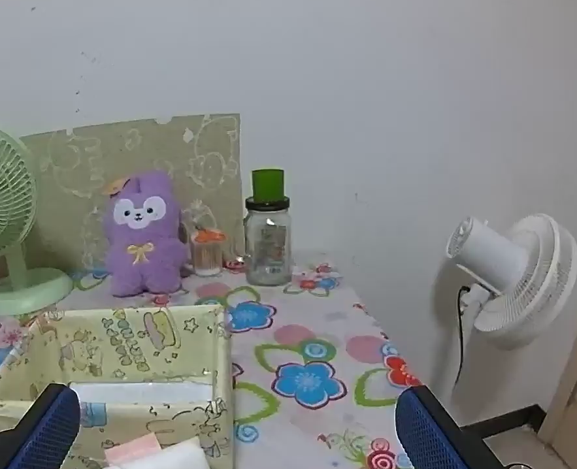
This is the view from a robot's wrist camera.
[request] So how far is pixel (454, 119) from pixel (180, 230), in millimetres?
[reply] around 613 mm
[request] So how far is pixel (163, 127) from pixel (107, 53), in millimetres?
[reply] around 180 mm
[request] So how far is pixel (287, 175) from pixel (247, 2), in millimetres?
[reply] around 341 mm
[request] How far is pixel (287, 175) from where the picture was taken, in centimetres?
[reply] around 76.4 cm
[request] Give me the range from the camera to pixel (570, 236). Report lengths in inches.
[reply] around 26.0 in
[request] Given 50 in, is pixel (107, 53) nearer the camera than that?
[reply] yes
